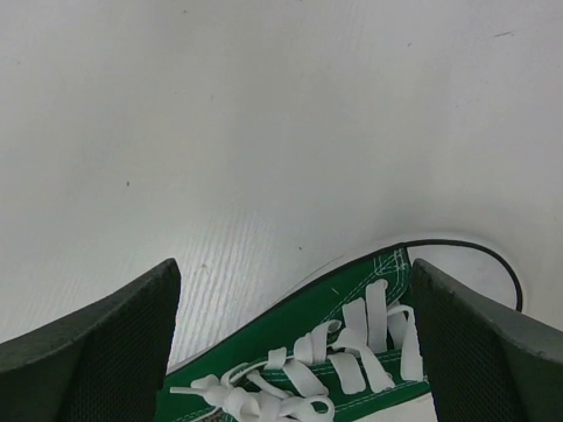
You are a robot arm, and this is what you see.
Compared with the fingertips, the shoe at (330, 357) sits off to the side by 1.8cm to the right.
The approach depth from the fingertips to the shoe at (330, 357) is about 1.1cm.
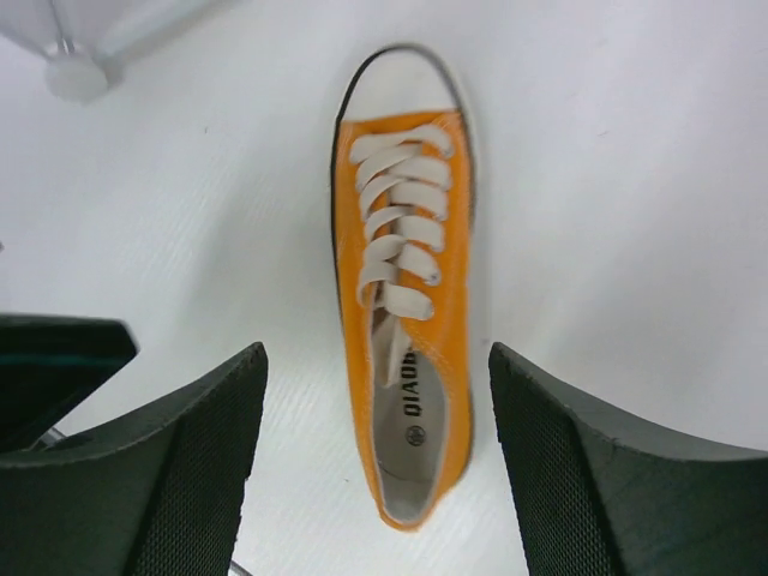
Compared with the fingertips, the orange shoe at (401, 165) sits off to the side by 1.2cm to the right.
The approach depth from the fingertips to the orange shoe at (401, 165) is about 11.6cm.
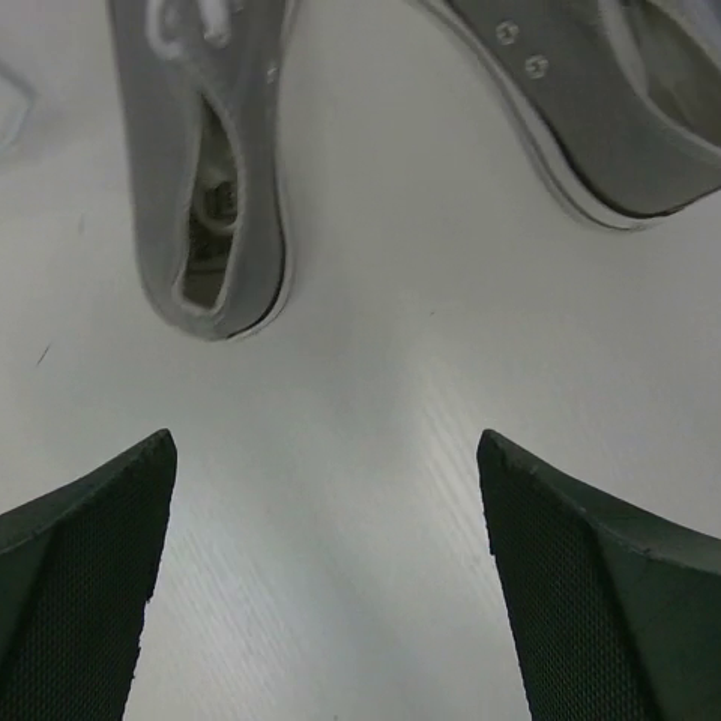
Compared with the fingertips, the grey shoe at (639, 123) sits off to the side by 11.7cm to the right.
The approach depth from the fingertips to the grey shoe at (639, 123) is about 12.5cm.
